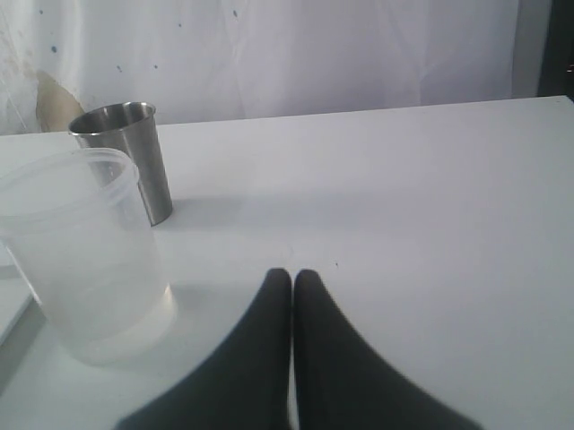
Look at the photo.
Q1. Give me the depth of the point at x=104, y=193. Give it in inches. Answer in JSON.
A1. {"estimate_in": 10.0}

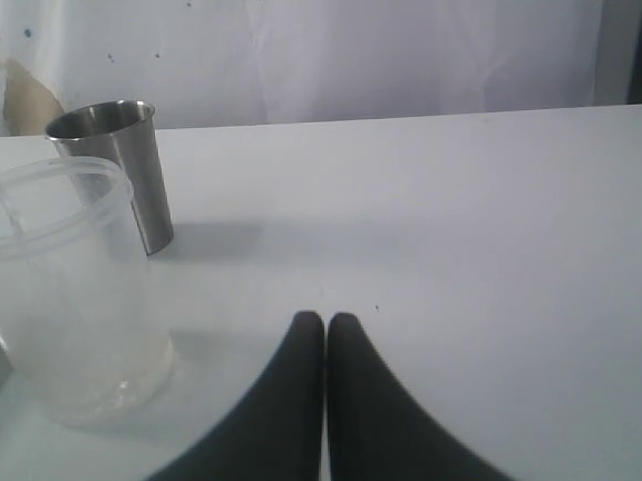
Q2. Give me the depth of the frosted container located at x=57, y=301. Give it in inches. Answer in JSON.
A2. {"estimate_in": 10.1}

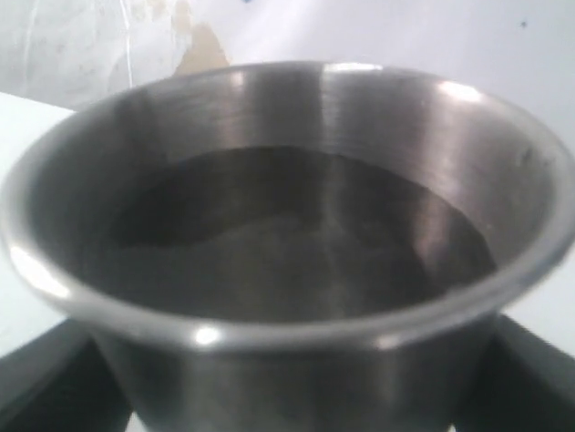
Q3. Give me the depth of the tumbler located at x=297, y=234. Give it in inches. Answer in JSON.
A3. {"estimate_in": 5.6}

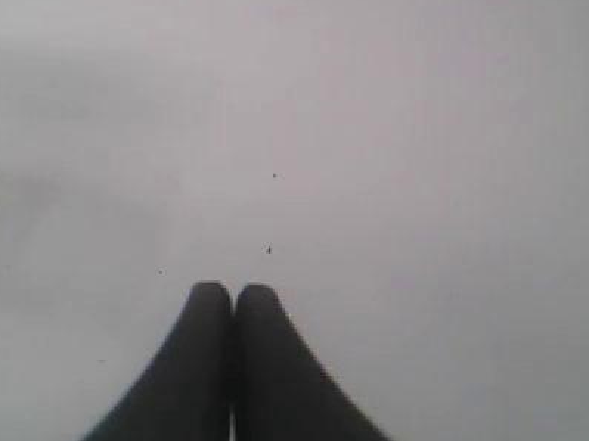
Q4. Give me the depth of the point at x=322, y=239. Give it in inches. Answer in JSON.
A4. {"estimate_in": 14.1}

